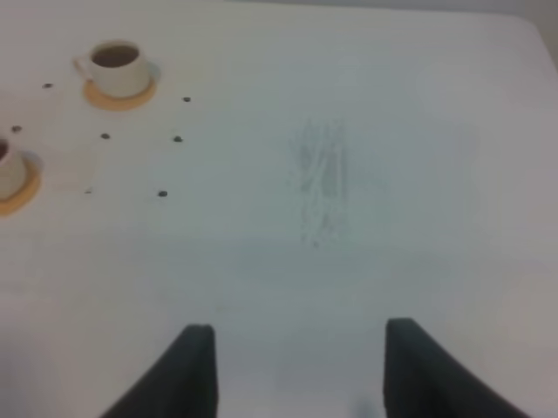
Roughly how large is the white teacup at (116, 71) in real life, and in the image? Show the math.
Actual span: about 6.1 cm
Endpoints: (99, 44), (131, 95)
Apparent span = sqrt((131 - 99)^2 + (95 - 44)^2) = 60 px
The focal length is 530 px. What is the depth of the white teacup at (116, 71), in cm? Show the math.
Distance = focal length * actual span / apparent span = 530 * 6.1 / 60 = 53.9 cm
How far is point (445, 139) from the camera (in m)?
0.515
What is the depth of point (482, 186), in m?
0.476
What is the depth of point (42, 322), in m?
0.384
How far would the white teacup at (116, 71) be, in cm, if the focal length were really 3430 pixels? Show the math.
Distance = focal length * actual span / apparent span = 3430 * 6.1 / 60 = 348.7 cm
